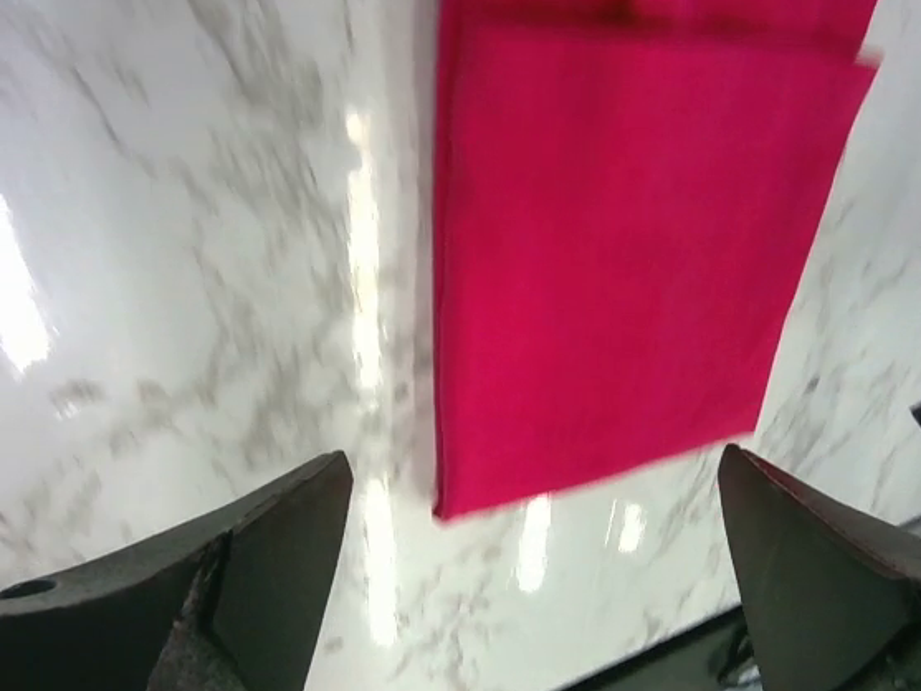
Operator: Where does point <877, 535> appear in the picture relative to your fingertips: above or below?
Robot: below
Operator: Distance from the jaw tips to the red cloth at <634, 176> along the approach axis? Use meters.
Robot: approx. 0.144 meters
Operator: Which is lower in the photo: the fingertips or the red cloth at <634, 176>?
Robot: the fingertips
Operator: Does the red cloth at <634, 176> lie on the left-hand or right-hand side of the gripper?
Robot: right
